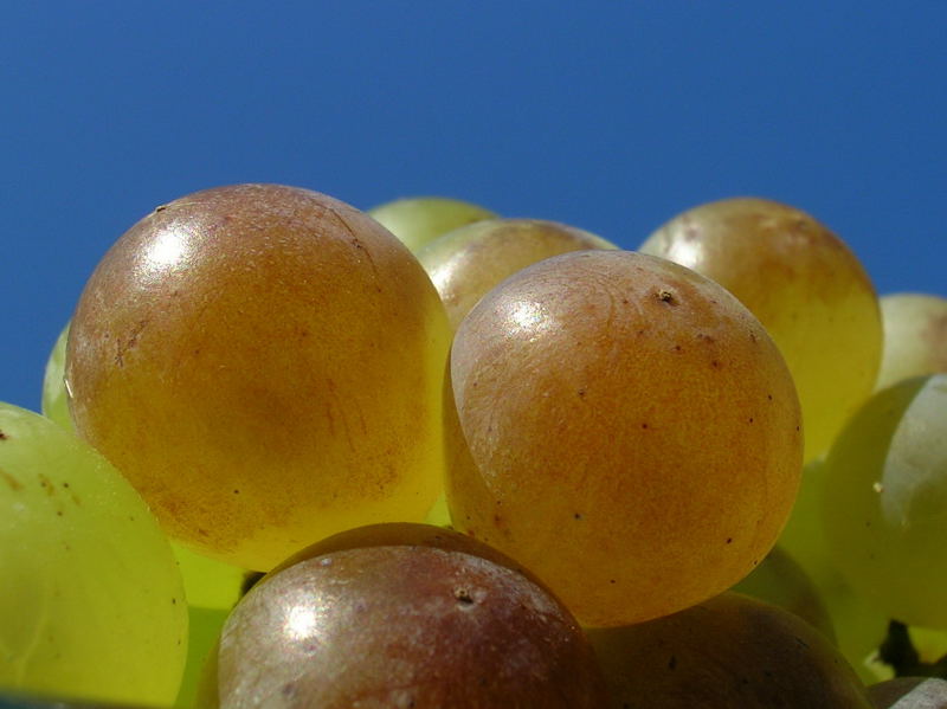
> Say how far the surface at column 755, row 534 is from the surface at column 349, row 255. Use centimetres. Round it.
2cm
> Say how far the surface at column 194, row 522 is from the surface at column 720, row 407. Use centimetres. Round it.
2cm
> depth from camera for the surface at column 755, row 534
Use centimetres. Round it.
7cm
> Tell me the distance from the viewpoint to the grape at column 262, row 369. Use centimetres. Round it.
7cm
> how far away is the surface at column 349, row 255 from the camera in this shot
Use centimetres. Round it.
7cm
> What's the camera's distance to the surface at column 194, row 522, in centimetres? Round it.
7cm
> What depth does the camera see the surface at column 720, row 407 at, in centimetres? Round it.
6cm
